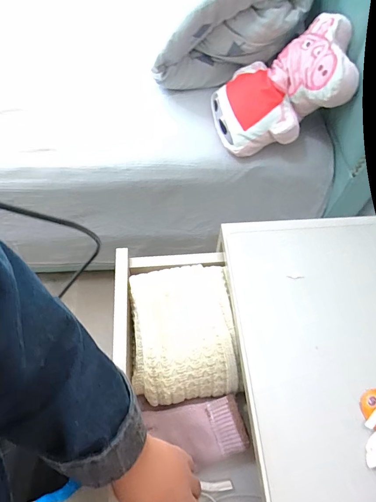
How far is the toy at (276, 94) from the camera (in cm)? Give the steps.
Edge pixels: (214, 125), (352, 31)
True size ≈ 46.1 cm
Apparent size = √((352 - 214)² + (125 - 31)²) = 167 px
Focal length ≈ 330 px
Distance from the camera = focal length · true size / apparent size = 330 · 46.1 / 167 = 91.1 cm
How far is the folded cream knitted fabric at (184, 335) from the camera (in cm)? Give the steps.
Edge pixels: (182, 266), (182, 402)
True size ≈ 19.4 cm
Apparent size = 402 - 266 = 136 px
Distance from the camera = focal length · true size / apparent size = 330 · 19.4 / 136 = 47.1 cm
